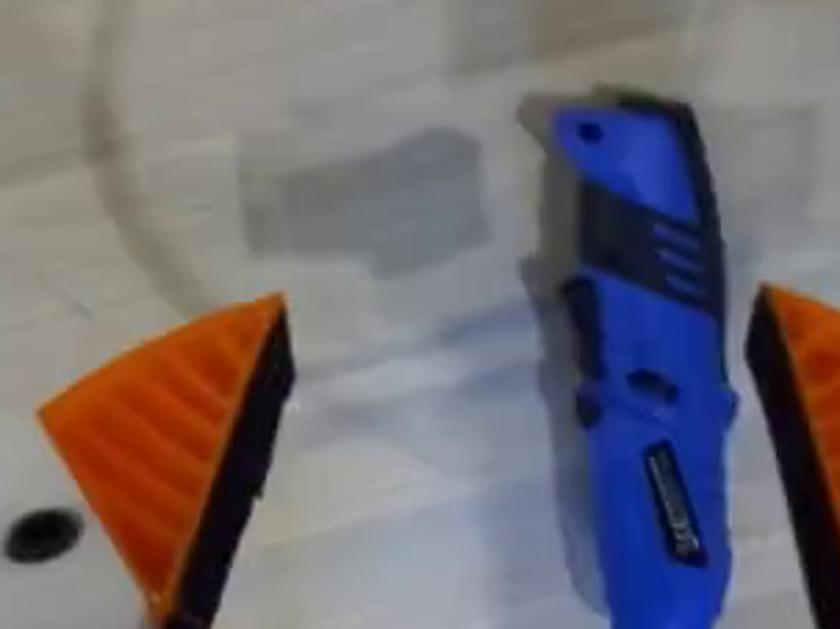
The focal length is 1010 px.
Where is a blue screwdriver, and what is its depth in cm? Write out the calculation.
Location: (652, 430)
Edge pixels: (579, 403), (731, 389)
Apparent size = √((731 - 579)² + (403 - 389)²) = 153 px
Physical size ≈ 4.9 cm
Distance = focal length · physical size / apparent size = 1010 · 4.9 / 153 = 32.3 cm
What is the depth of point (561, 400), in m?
0.361
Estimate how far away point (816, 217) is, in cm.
35.7
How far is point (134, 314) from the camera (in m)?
0.327
